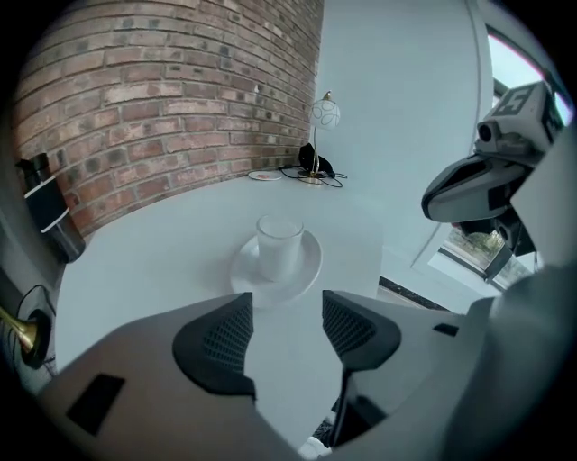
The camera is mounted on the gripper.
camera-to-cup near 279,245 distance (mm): 152
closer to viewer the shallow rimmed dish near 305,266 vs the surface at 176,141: shallow rimmed dish near 305,266
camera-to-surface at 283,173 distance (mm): 700
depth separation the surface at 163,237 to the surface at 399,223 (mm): 522
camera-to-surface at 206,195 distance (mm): 395
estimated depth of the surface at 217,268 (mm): 192
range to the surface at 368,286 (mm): 188
